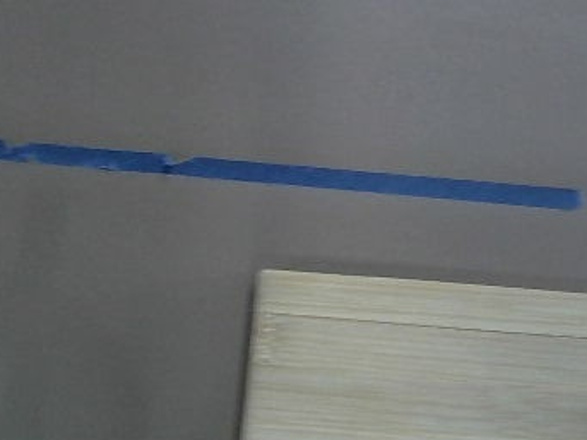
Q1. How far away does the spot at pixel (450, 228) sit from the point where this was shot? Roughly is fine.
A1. Maybe 38 cm.

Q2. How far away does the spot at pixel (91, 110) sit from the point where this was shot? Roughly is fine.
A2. Maybe 38 cm.

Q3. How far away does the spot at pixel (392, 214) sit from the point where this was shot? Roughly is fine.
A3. Maybe 38 cm.

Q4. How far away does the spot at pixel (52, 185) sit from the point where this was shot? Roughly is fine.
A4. Maybe 38 cm.

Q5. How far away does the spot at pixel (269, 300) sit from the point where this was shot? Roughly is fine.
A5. Maybe 36 cm.

